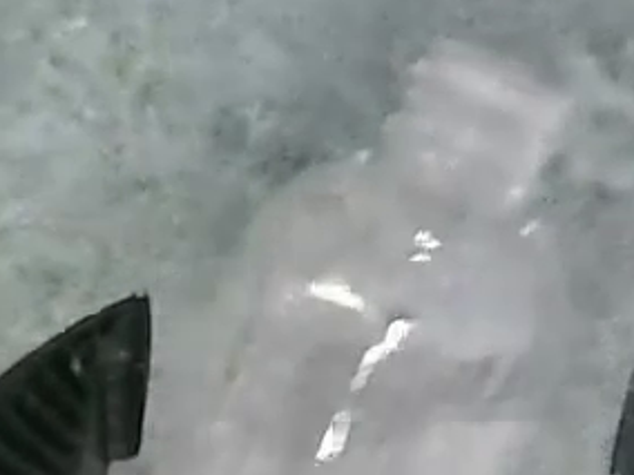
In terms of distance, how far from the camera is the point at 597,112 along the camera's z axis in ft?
0.487

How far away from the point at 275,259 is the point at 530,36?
0.159 feet

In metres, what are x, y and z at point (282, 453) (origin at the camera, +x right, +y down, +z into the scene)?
(-0.006, 0.034, 0.162)

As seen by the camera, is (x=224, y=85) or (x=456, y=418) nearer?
(x=224, y=85)

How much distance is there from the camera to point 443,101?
144 millimetres

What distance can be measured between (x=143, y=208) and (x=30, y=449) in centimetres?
4.8

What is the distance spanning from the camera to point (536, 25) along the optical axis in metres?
0.142

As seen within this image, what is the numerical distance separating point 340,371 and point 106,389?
53mm

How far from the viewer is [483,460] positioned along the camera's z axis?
0.167 meters

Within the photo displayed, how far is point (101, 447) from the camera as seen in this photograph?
0.111 m

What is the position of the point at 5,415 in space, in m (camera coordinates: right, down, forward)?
(-0.032, 0.018, 0.104)

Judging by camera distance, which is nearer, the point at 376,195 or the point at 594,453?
the point at 376,195

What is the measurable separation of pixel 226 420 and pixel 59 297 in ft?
0.108

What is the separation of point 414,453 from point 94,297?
57mm

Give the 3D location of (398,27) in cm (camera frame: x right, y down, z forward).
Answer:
(1.1, -2.9, 13.9)

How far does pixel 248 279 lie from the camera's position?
0.149 metres

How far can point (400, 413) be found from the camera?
0.162 m

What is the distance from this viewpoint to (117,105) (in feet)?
0.449

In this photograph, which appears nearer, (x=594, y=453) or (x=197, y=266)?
(x=197, y=266)

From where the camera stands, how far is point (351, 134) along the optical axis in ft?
0.471

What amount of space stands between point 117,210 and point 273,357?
0.110ft
